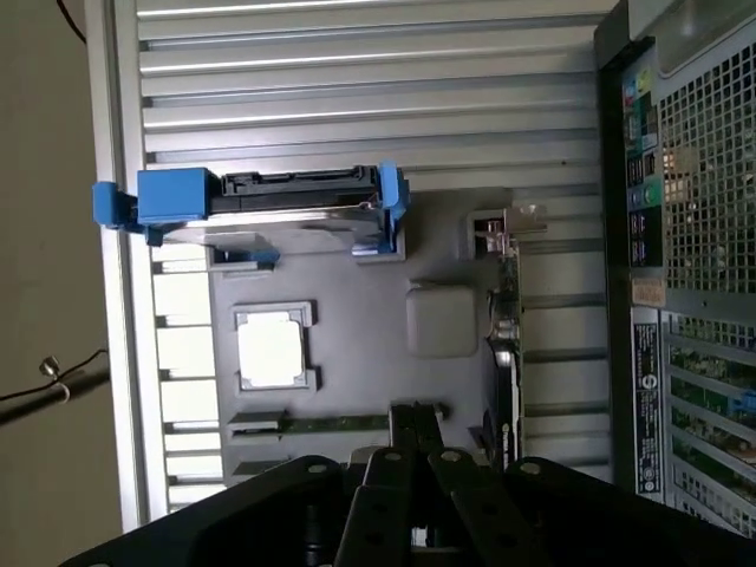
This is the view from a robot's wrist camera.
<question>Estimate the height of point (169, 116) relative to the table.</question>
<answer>0.0 centimetres.</answer>
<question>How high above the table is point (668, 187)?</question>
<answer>6.2 centimetres.</answer>
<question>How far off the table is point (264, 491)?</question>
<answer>24.5 centimetres.</answer>
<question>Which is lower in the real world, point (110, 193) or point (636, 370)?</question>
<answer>Point (636, 370).</answer>
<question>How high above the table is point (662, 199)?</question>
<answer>5.6 centimetres.</answer>
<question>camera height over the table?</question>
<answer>33.5 centimetres.</answer>
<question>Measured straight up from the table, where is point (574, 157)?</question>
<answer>0.0 centimetres.</answer>
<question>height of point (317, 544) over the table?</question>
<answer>23.7 centimetres.</answer>
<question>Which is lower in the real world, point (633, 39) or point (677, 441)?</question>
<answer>Point (677, 441).</answer>
